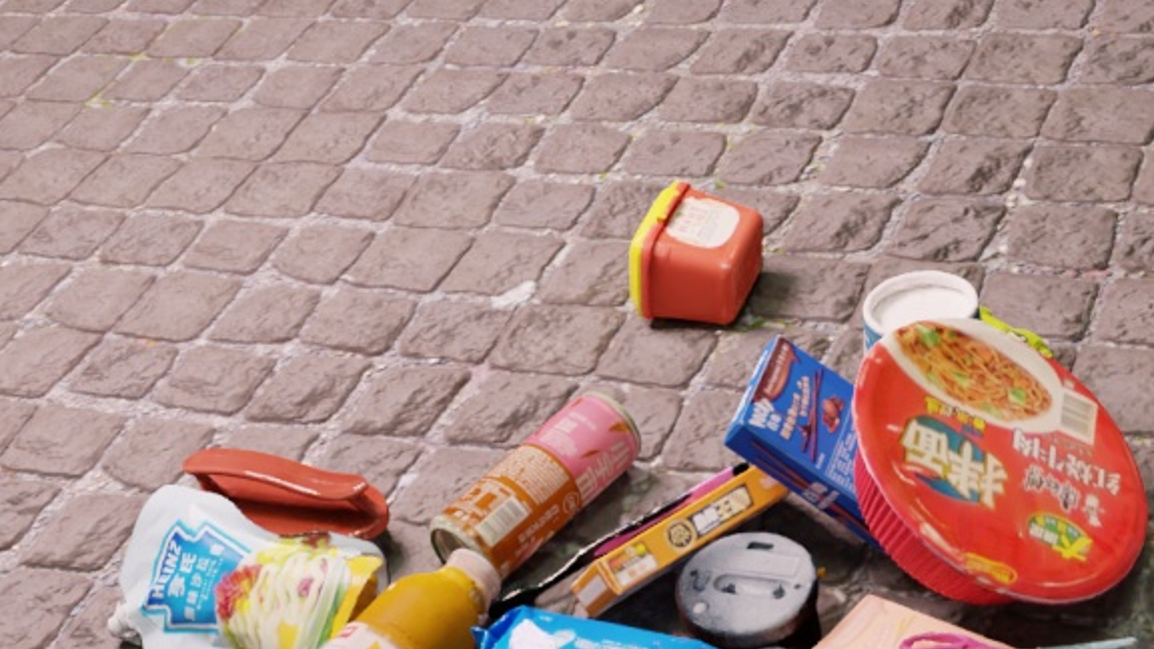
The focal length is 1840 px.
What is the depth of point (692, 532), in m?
1.098
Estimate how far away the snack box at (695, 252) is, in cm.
132.3
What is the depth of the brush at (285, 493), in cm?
119.7
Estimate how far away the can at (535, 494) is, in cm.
117.4
